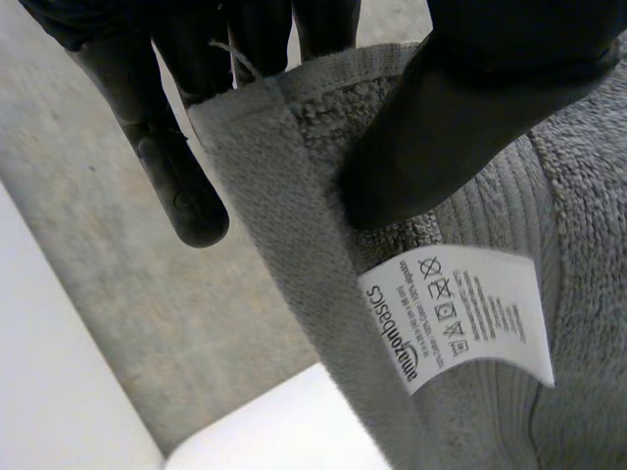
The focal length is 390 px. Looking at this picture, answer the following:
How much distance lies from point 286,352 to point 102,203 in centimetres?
39.8

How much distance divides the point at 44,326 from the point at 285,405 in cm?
36.9

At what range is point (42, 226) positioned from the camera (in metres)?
0.595

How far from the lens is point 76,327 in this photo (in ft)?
1.940

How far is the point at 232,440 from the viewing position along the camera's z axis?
59.5cm

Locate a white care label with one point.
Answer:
(455, 312)

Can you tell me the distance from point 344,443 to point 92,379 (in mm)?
375

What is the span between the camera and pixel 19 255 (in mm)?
544

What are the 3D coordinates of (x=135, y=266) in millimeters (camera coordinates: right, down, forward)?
(-292, 47, 626)

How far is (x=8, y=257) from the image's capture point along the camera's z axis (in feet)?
1.705

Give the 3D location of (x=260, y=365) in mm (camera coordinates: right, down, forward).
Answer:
(-96, 226, 680)

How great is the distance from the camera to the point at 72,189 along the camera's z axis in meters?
0.601

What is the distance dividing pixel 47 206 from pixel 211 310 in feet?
0.994

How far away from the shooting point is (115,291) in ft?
2.036

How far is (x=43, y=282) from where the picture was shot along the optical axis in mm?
567

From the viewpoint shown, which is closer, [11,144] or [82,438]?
[82,438]

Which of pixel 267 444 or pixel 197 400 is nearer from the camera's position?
pixel 267 444
